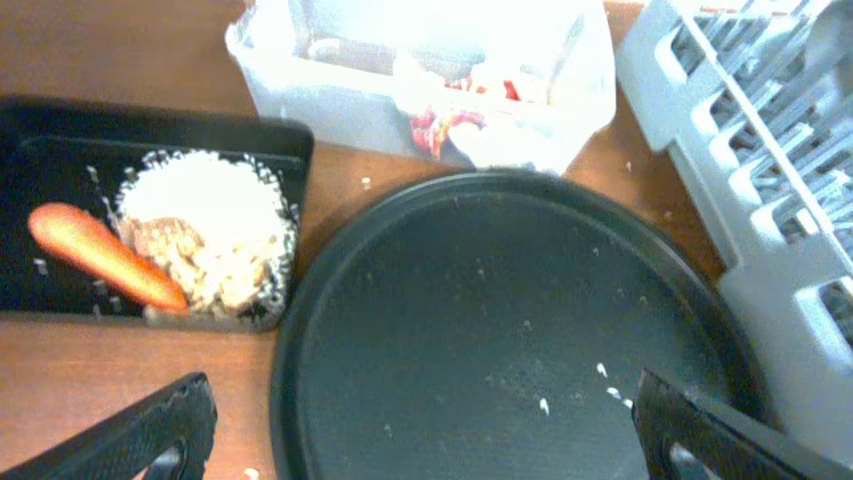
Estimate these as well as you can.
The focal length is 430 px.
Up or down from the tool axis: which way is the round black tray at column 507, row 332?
Shift down.
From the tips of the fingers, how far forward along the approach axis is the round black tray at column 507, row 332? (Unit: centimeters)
Still 20.3 cm.
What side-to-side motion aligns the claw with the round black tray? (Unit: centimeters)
Roughly 6.3 cm right.
